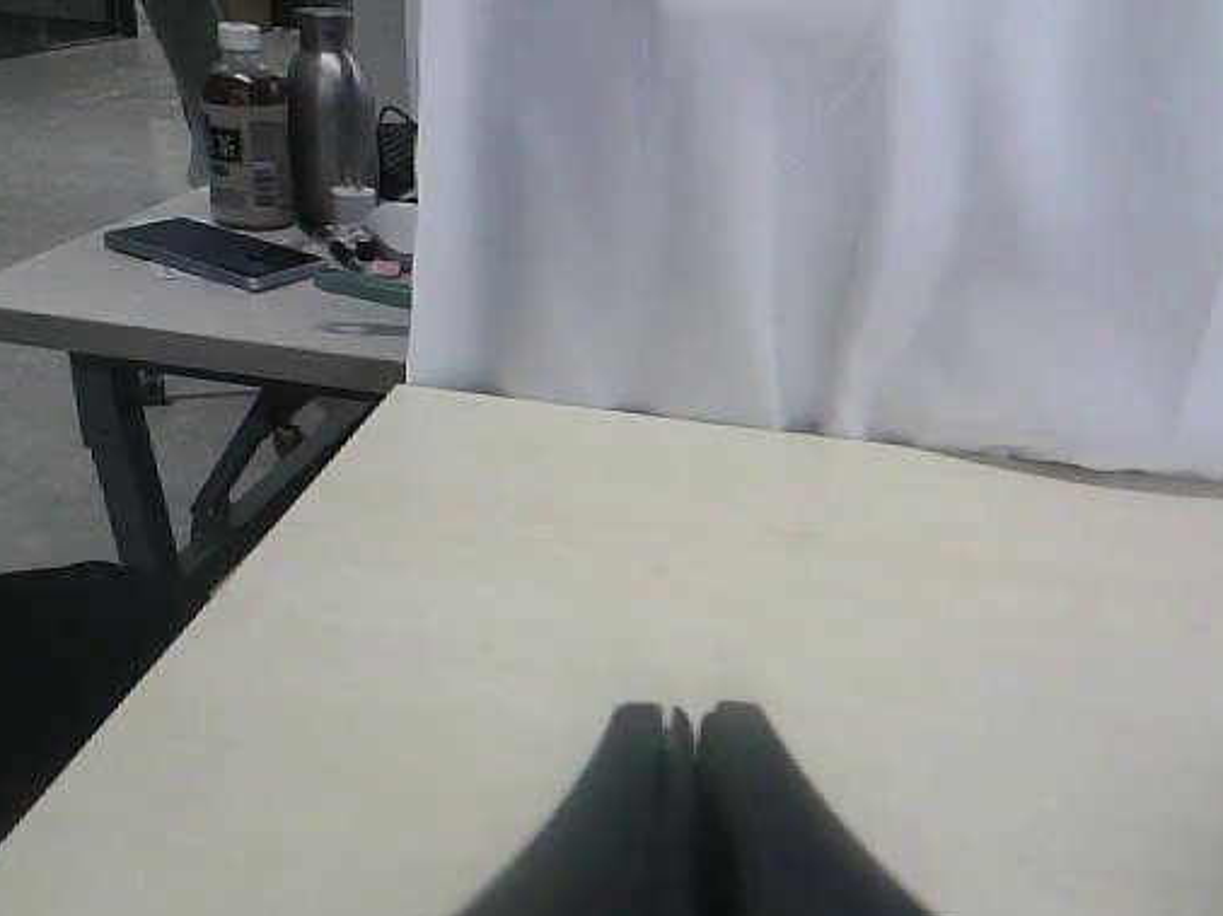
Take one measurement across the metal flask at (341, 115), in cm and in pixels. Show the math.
True span ≈ 6.3 cm
Opposite edges: (291, 117), (373, 114)
Span in pixels = √((373 - 291)² + (117 - 114)²) = 82 px
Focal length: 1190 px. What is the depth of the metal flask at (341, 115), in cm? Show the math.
Depth = focal length · true span / span in pixels = 1190 · 6.3 / 82 = 91.4 cm
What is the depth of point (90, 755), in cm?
40.8
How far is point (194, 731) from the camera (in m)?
0.422
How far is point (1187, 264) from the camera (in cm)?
61.3
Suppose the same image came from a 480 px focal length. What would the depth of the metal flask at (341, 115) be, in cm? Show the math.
Depth = focal length · true span / span in pixels = 480 · 6.3 / 82 = 36.9 cm
